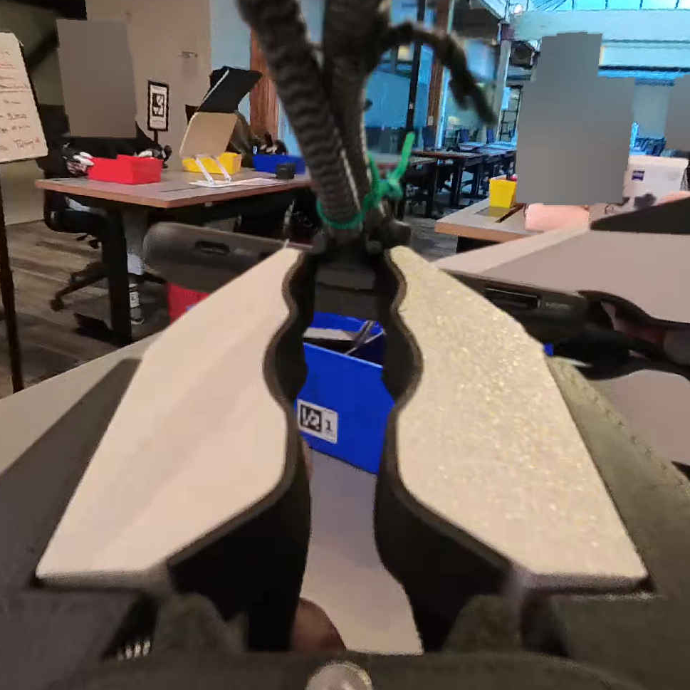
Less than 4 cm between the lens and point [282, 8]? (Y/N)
N.

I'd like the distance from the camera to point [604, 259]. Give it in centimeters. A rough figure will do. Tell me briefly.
Relative to the camera, point [604, 259] sits at a depth of 16 cm.

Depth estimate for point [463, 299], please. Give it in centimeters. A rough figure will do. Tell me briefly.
Point [463, 299] lies at roughly 11 cm from the camera.

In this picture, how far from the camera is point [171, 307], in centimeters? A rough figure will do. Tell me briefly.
Point [171, 307] has a depth from the camera of 291 cm.

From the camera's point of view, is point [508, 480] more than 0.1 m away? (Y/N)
N.

